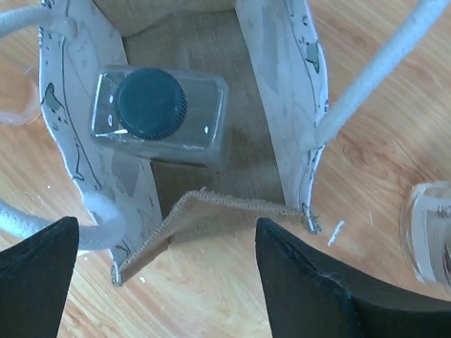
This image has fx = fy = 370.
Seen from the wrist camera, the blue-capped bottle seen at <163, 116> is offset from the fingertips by 2mm left.
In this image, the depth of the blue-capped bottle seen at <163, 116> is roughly 180mm.
